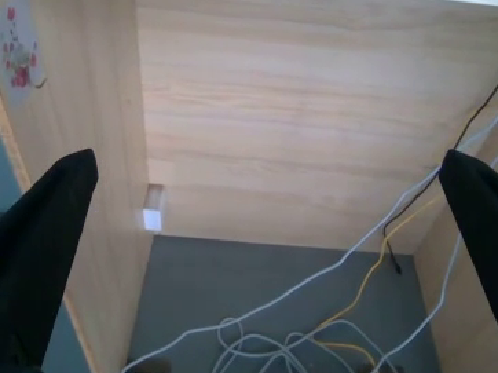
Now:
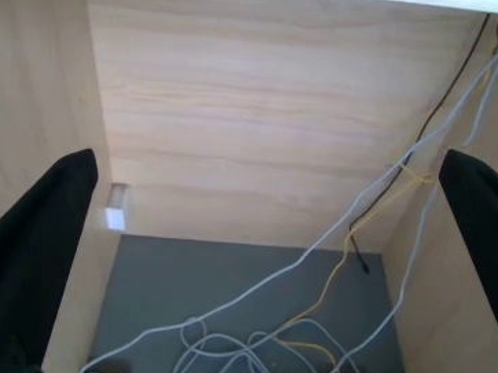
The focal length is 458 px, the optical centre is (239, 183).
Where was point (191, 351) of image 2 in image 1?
[230, 352]
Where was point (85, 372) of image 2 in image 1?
[127, 372]
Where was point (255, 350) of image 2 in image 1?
[292, 350]
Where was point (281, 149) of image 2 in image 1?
[320, 150]
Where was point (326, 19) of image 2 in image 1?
[375, 21]
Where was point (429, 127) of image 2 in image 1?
[471, 128]
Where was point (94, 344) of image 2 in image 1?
[132, 345]
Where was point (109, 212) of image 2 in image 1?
[146, 213]
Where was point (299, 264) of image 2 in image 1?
[339, 266]
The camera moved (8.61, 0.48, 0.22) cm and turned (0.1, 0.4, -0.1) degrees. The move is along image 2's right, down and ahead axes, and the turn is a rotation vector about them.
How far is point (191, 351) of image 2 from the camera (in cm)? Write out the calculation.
Match in image 1: (230, 352)
Lens distortion: small
With the camera's turn undone = (230, 352) rotated by (-0.1, -0.4, 0.1) degrees = (226, 353)
Parallax in x = 226 − 191 = 35 px
Pixels from centre = 226 − 239 = -13 px
Depth = (focal length × move right − pixels from centre × move ahead) / parallax = (458 × 8.61 − (-13) × 0.22) / 35 = (3943.38 − (-2.86)) / 35 = 3946.24 / 35 = 112.7 cm
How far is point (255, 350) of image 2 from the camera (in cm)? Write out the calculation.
Match in image 1: (292, 350)
Lens distortion: small
With the camera's turn undone = (292, 350) rotated by (-0.1, -0.4, 0.1) degrees = (289, 351)
Parallax in x = 289 − 255 = 34 px
Pixels from centre = 289 − 239 = 50 px
Depth = (focal length × move right − pixels from centre × move ahead) / parallax = (458 × 8.61 − 50 × 0.22) / 34 = (3943.38 − 11) / 34 = 3932.38 / 34 = 115.7 cm
